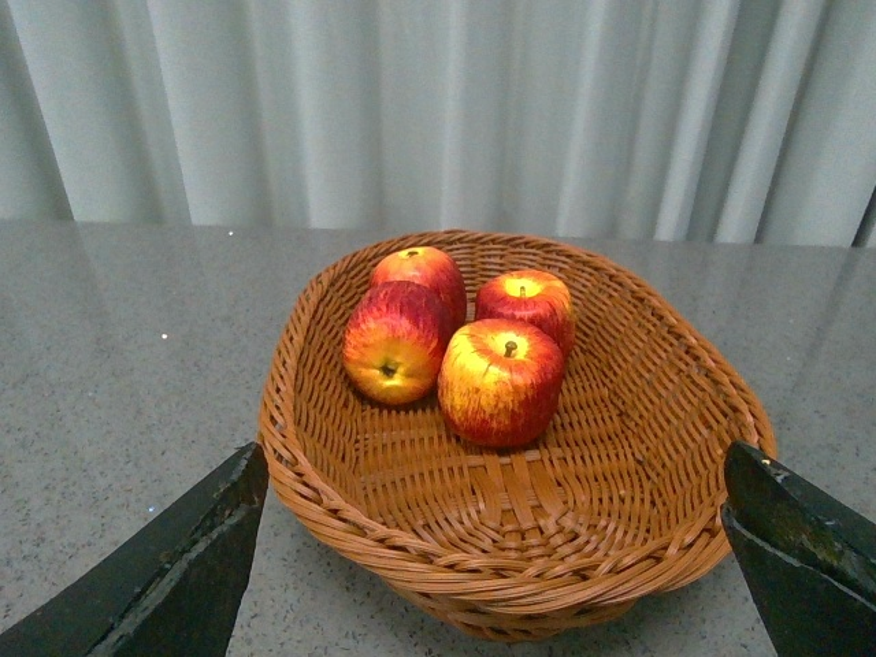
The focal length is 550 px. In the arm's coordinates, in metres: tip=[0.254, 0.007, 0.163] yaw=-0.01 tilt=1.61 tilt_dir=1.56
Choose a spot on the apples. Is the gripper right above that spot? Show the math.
Apples: at (503, 382)
Where the gripper would land: below the image
Offset right in the image ≈ 0.025 m
Offset up in the image ≈ 0.154 m
Image right, in the arm's axes = (cos(yaw), sin(yaw)) = (cos(-0.01), sin(-0.01)) = (1.000, -0.010)
Image up, in the arm's axes = (-sin(yaw), cos(yaw)) = (0.010, 1.000)
Move = offset right × image right + offset up × image up = 0.025 × (1.000, -0.010) + 0.154 × (0.010, 1.000) = (0.027, 0.154) m
Target = tip + move = (0.254, 0.007) + (0.027, 0.154) = (0.281, 0.161) m
Distance to move = √(0.027² + 0.154²) = 0.156 m
Lined up (within 0.02 m)? 0.156 ≥ 0.02, so no
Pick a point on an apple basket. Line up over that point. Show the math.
Apple basket: at (616, 508)
Where the gripper would land: below the image
Offset right in the image ≈ 0.083 m
Offset up in the image ≈ 0.120 m
Image right, in the arm's axes = (cos(yaw), sin(yaw)) = (cos(-0.01), sin(-0.01)) = (1.000, -0.010)
Image up, in the arm's axes = (-sin(yaw), cos(yaw)) = (0.010, 1.000)
Move = offset right × image right + offset up × image up = 0.083 × (1.000, -0.010) + 0.120 × (0.010, 1.000) = (0.084, 0.119) m
Target = tip + move = (0.254, 0.007) + (0.084, 0.119) = (0.338, 0.126) m
Distance to move = √(0.084² + 0.119²) = 0.146 m
Lined up before moving (within 0.02 m)? 0.146 ≥ 0.02, so no
